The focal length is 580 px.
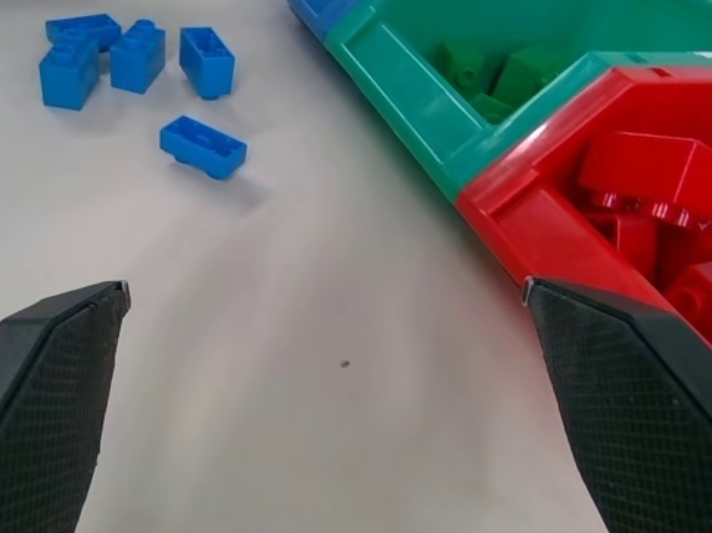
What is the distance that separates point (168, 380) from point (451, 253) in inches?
4.60

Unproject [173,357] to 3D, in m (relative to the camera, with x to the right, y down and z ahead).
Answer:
(-0.051, 0.025, 0.160)

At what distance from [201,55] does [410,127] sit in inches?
3.91

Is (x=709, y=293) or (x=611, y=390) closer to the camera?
(x=611, y=390)

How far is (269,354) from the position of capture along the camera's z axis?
17.0cm

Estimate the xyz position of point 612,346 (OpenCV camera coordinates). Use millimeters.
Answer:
(34, 11, 80)

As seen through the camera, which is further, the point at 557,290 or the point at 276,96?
the point at 276,96

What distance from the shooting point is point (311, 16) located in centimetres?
28.3

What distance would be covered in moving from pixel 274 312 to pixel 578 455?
4.38 inches

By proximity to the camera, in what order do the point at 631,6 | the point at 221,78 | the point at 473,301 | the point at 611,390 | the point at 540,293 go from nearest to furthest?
the point at 611,390 < the point at 540,293 < the point at 473,301 < the point at 221,78 < the point at 631,6

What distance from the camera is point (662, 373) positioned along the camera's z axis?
2.79 inches

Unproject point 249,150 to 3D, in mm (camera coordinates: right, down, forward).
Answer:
(-45, -49, 242)

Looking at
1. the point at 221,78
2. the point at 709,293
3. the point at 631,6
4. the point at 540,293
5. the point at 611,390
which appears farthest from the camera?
the point at 631,6

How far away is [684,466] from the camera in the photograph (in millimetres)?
67

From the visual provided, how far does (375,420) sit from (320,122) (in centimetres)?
15.4

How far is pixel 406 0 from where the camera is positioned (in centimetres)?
26.6

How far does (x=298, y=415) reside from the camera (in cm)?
15.8

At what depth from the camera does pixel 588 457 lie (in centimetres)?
8.6

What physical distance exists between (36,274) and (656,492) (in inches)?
6.50

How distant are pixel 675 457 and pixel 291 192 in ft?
0.587

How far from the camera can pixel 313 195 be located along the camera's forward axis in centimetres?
23.1

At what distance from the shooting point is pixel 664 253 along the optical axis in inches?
7.68

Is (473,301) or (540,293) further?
(473,301)
